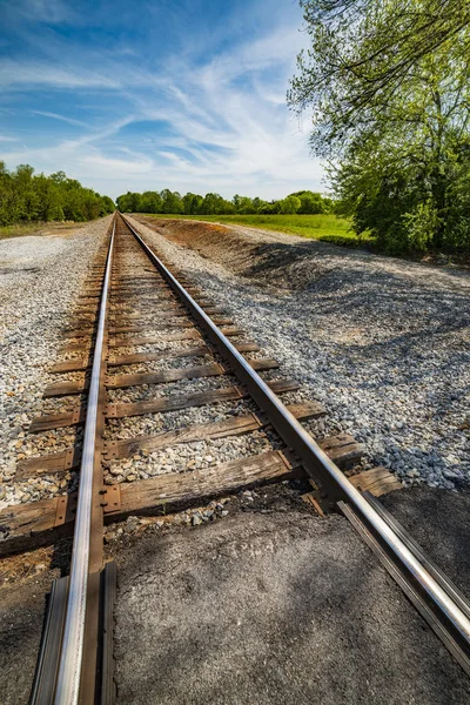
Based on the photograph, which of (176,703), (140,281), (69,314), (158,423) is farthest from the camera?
(140,281)

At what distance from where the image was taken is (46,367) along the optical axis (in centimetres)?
430

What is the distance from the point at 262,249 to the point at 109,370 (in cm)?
1151

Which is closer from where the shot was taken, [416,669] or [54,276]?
[416,669]

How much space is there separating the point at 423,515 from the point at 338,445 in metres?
0.75

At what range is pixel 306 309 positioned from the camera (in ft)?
23.2

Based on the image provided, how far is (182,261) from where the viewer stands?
12875 millimetres

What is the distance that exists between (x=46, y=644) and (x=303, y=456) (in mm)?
1814

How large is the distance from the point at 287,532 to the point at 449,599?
825 mm

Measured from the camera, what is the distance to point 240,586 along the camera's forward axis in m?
1.76

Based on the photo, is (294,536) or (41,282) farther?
(41,282)

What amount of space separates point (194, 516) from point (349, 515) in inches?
37.9

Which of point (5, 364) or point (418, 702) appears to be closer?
point (418, 702)

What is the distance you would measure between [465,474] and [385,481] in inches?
24.9

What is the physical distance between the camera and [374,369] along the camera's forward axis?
4312mm

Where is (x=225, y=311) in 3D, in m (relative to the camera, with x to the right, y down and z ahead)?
(-0.18, -0.73, 6.42)

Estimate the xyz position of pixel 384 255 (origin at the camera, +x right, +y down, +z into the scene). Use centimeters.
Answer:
(574, -372, 1362)

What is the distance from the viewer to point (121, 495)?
93.7 inches

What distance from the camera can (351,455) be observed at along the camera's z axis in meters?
2.69

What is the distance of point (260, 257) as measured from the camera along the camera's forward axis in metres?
13.5

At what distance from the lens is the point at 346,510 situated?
2168 mm

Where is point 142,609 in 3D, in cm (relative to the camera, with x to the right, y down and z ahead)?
(-43, 121, 167)

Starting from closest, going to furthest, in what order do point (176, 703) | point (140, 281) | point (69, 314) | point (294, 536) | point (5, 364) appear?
point (176, 703)
point (294, 536)
point (5, 364)
point (69, 314)
point (140, 281)
